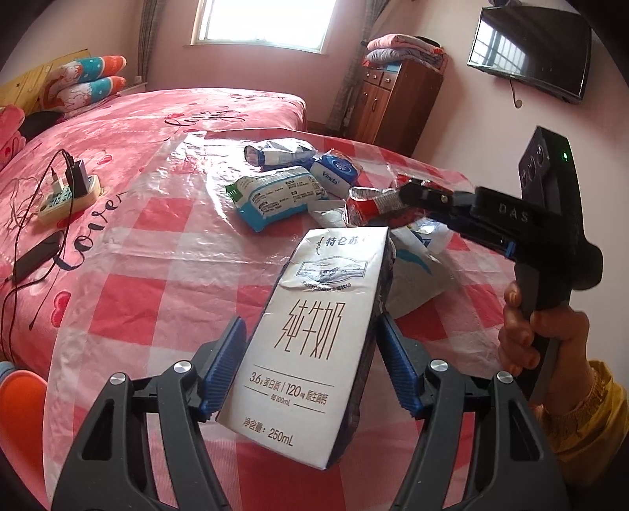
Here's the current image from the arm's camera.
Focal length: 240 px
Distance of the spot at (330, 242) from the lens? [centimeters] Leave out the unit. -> 13.3
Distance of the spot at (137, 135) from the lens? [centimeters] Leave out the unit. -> 55.4
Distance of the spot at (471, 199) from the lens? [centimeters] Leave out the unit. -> 12.6
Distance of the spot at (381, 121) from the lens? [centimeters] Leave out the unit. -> 134.3
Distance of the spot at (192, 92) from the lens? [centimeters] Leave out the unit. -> 113.5
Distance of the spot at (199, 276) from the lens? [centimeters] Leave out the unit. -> 16.9
